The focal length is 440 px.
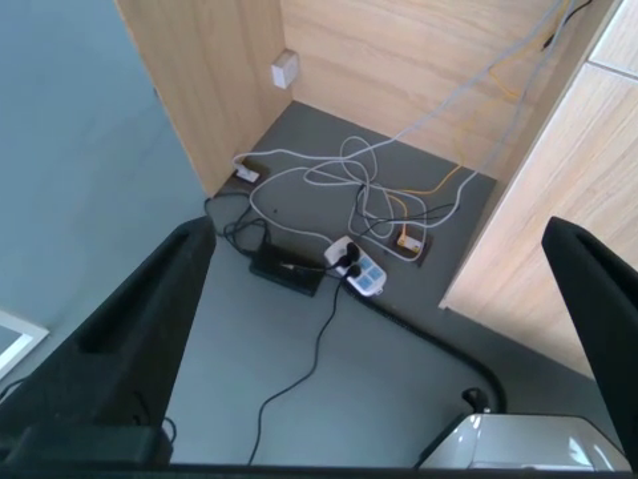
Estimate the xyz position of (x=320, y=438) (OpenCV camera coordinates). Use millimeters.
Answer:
(6, 418, 920)

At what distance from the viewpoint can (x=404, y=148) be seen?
1239 mm

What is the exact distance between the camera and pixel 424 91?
1.074 metres

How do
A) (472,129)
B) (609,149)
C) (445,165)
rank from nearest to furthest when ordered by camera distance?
1. (609,149)
2. (472,129)
3. (445,165)

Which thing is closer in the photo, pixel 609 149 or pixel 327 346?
pixel 609 149

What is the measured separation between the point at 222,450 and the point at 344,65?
0.955 m

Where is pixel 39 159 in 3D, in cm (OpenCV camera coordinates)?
(-75.8, -21.9, 125.6)

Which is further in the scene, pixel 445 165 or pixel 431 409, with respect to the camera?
pixel 445 165

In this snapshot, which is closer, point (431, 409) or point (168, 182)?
point (431, 409)

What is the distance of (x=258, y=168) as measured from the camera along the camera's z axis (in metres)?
1.230

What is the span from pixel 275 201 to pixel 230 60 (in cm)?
35.6

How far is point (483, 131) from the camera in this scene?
107.4 cm

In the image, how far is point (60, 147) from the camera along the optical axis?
1276mm

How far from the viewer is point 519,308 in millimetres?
856

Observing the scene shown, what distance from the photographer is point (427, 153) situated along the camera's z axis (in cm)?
123.0

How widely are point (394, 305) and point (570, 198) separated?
21.49 inches

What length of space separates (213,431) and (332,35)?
3.141ft

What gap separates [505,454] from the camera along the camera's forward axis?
2.404 feet

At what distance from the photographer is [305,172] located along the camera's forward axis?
4.004 ft

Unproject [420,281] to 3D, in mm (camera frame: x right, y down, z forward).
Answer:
(254, 103, 1072)

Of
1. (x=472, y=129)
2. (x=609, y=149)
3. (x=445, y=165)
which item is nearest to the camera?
(x=609, y=149)

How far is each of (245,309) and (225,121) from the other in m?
0.463

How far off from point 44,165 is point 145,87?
1.207 feet
